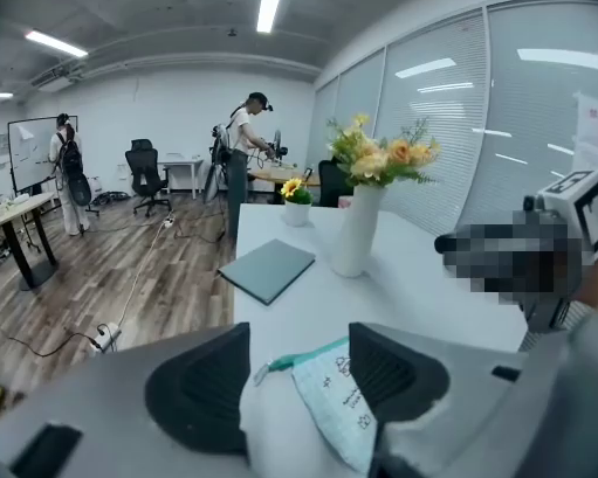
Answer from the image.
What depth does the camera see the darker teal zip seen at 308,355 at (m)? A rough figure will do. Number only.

0.2

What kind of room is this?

It looks like an office or workshop with white tables and a wood-look floor.

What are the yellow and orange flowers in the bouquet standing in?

The bouquet is standing in a tall white vase.

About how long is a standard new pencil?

A standard new pencil is about 19 centimetres long.

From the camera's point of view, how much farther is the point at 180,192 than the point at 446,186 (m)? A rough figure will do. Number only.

2.3

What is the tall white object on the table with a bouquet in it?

A flower vase

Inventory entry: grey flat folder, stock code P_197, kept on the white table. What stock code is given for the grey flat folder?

P_197

